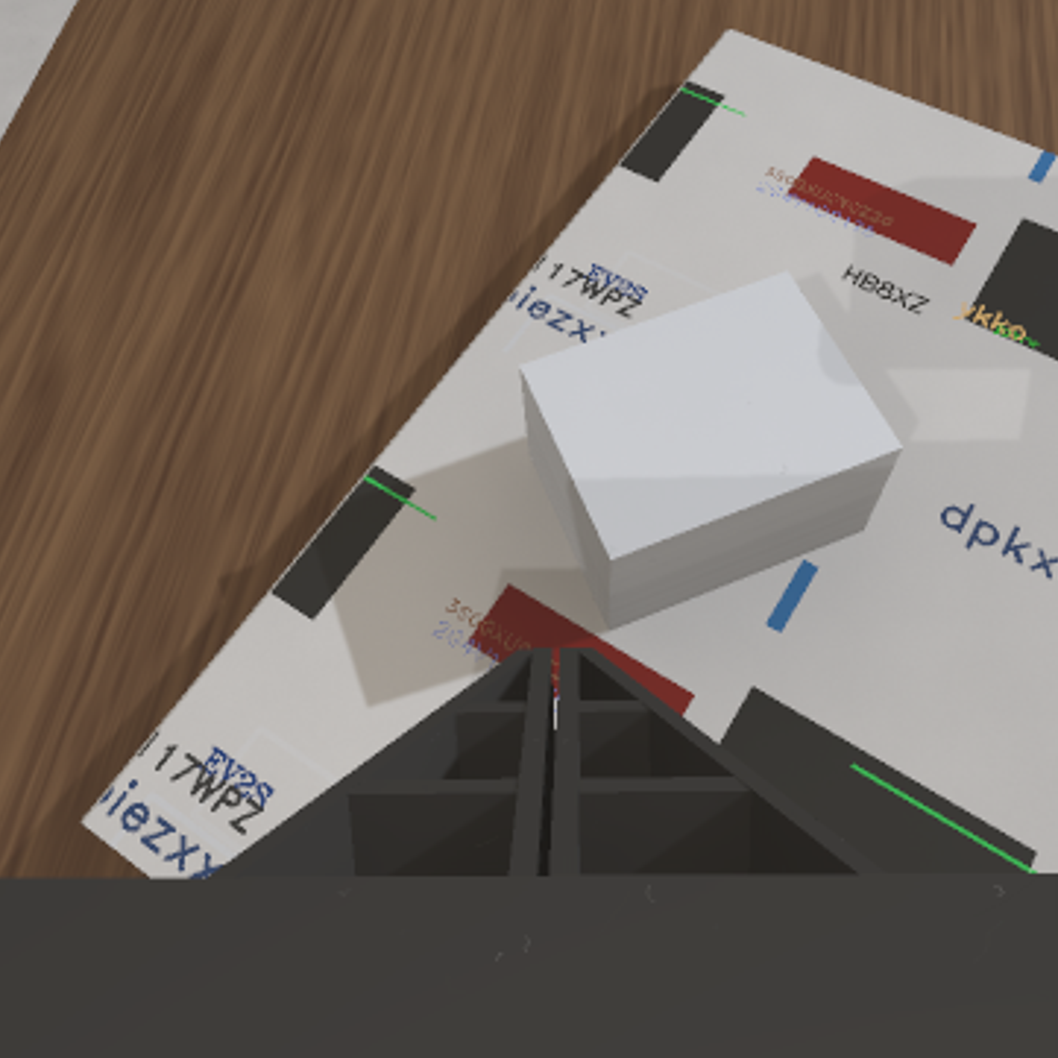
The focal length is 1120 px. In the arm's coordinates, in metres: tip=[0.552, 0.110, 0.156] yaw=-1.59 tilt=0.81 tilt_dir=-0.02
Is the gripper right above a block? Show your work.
Block: at (704, 446)
Going straight down, the gripper lands at: (570, 821)
Gap right in the image ≈ 0.023 m
Gap up in the image ≈ 0.053 m
Image right, in the arm's axes = (cos(yaw), sin(yaw)) = (cos(-1.59), sin(-1.59)) = (-0.019, -1.000)
Image up, in the arm's axes = (-sin(yaw), cos(yaw)) = (1.000, -0.019)
Move = gap right × image right + gap up × image up = 0.023 × (-0.019, -1.000) + 0.053 × (1.000, -0.019) = (0.053, -0.024) m
Goal = tip + move = (0.552, 0.110) + (0.053, -0.024) = (0.605, 0.086) m
Length of the move = √(0.053² + (-0.024)²) = 0.058 m
Lined up (within 0.02 m)? 0.058 ≥ 0.02, so no
